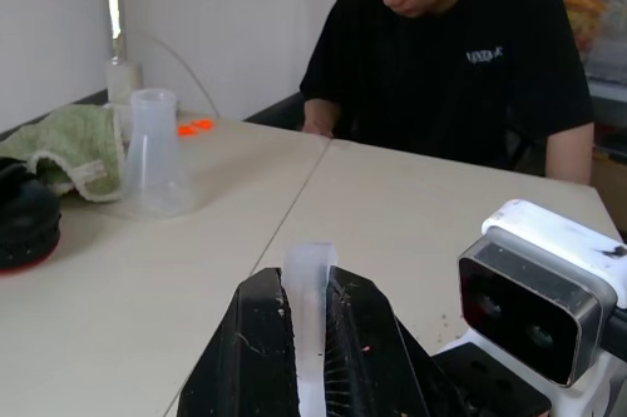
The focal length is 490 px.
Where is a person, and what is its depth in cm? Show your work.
Location: (453, 40)
Edges: (323, 25), (584, 72)
Size in the image = sqrt((584 - 323)^2 + (72 - 25)^2) = 265 px
Actual size ≈ 49.5 cm
Depth = focal length * actual size / size in the image = 490 * 49.5 / 265 = 91.5 cm
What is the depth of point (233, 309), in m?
0.082
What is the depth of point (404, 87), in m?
0.980
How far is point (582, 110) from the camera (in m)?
0.875
